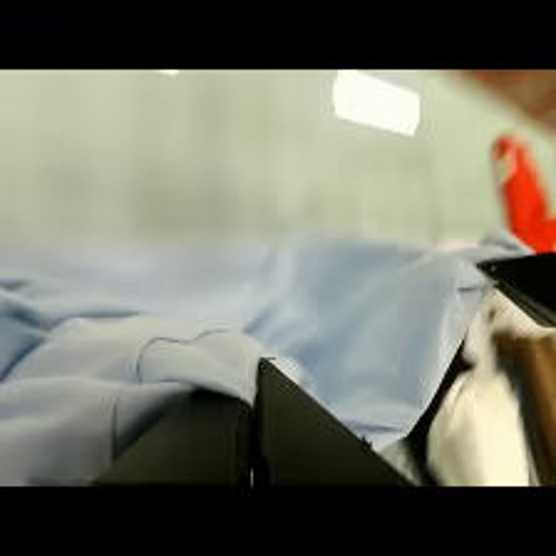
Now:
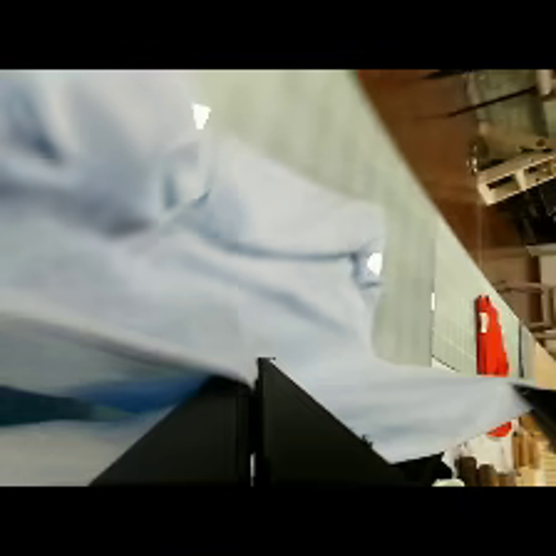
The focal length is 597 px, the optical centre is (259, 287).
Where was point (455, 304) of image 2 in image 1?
[456, 165]
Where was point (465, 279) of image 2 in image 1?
[464, 132]
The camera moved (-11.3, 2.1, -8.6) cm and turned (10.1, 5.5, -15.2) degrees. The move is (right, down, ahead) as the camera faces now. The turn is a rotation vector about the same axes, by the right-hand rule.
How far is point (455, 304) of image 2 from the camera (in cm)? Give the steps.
Match in image 1: (456, 165)
Lens distortion: small
Without the rotation = (456, 165) rotated by (-10.1, -5.5, 15.2) degrees = (403, 319)
Parallax in x = 403 − 455 = -52 px
Pixels from centre = 403 − 259 = 144 px
Depth = (focal length × move right − pixels from centre × move ahead) / parallax = (597 × (-11.3) − 144 × (-8.6)) / (-52) = (-6746.1 − (-1238.4)) / (-52) = -5507.7 / (-52) = 105.9 cm
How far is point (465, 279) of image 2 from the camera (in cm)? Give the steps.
Match in image 1: (464, 132)
Lens distortion: small
Without the rotation = (464, 132) rotated by (-10.1, -5.5, 15.2) degrees = (417, 290)
Parallax in x = 417 − 465 = -48 px
Pixels from centre = 417 − 259 = 158 px
Depth = (focal length × move right − pixels from centre × move ahead) / parallax = (597 × (-11.3) − 158 × (-8.6)) / (-48) = (-6746.1 − (-1358.8)) / (-48) = -5387.3 / (-48) = 112.2 cm
